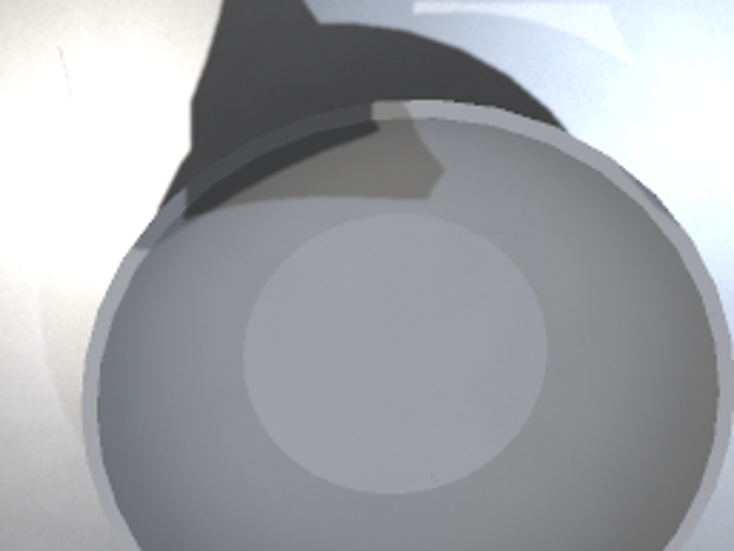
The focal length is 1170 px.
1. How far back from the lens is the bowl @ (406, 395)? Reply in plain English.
25.5 centimetres.
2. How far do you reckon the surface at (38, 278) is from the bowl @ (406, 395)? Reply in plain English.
approx 8.3 centimetres
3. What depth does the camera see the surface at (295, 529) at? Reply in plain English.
About 25.5 centimetres.
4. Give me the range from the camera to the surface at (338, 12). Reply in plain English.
23.2 centimetres.
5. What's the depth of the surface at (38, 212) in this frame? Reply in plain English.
I'd estimate 24.2 centimetres.
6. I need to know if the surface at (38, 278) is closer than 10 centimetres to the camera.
no
